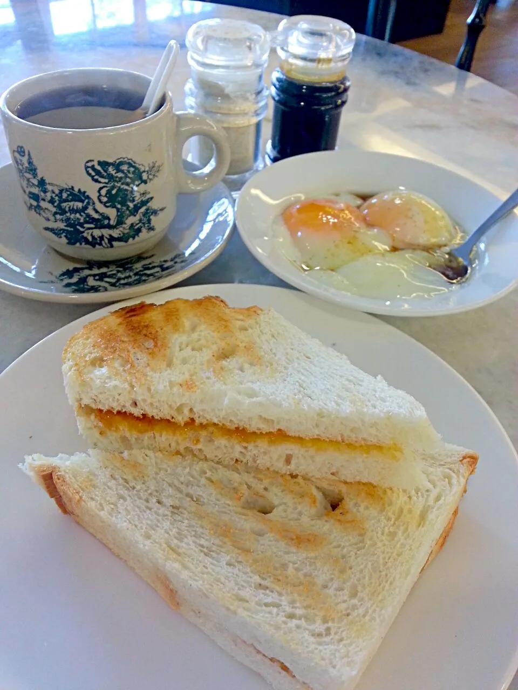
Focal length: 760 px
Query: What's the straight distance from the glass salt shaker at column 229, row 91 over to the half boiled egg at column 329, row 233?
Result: 0.100 metres
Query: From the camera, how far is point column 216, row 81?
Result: 0.411 metres
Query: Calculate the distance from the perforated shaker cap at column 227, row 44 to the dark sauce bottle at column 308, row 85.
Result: 0.049 metres
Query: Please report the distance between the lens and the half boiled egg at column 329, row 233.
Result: 0.383 metres
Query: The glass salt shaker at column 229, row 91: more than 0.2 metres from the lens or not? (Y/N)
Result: Y
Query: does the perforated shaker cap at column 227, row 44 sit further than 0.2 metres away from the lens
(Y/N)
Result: Y
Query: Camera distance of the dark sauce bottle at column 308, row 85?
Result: 0.407 metres
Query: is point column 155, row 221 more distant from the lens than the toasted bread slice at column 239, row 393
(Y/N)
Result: Y
